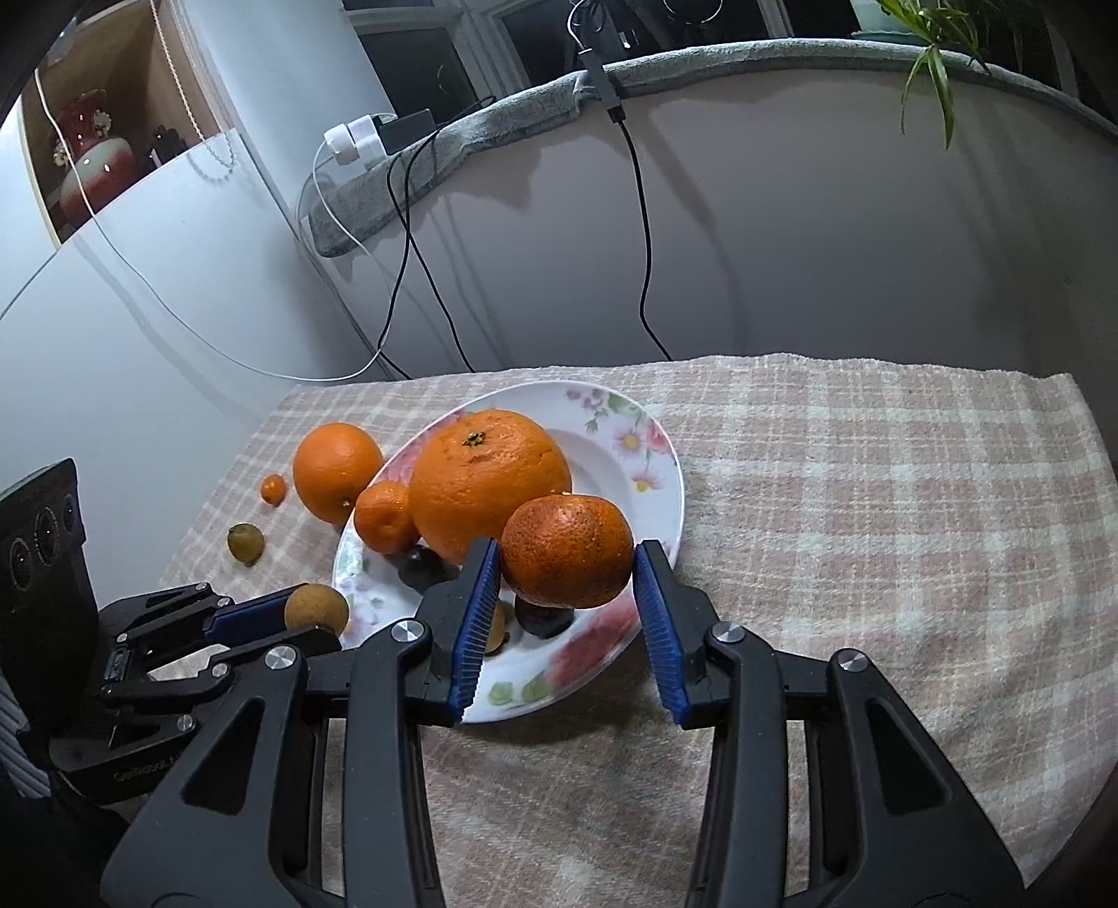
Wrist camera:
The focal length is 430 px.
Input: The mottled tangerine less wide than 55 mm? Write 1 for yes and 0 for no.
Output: 1
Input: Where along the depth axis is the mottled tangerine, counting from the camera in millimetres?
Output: 107 mm
